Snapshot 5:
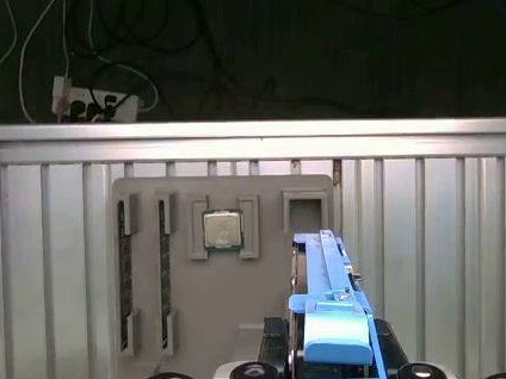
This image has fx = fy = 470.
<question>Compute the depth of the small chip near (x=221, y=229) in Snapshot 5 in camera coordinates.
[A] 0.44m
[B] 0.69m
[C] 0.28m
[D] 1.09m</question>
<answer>[A] 0.44m</answer>
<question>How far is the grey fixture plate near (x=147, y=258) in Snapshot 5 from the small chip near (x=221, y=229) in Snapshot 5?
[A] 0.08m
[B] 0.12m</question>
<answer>[A] 0.08m</answer>
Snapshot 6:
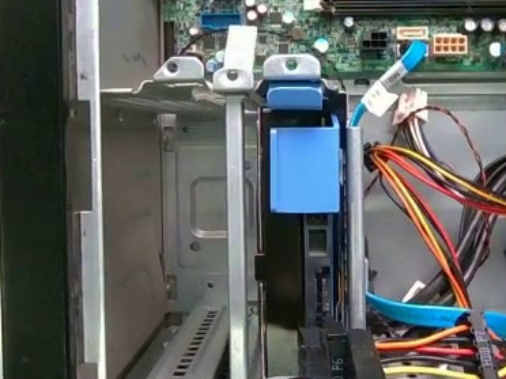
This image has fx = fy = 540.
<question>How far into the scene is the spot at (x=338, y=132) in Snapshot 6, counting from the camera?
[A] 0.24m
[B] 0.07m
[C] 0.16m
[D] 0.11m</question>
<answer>[C] 0.16m</answer>
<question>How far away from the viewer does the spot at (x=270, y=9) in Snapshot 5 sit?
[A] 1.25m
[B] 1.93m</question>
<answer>[A] 1.25m</answer>
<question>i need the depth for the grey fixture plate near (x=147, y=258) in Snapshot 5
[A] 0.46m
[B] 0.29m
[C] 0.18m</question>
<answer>[A] 0.46m</answer>
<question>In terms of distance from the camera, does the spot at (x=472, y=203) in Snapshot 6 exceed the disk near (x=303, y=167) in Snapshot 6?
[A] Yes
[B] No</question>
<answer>[A] Yes</answer>
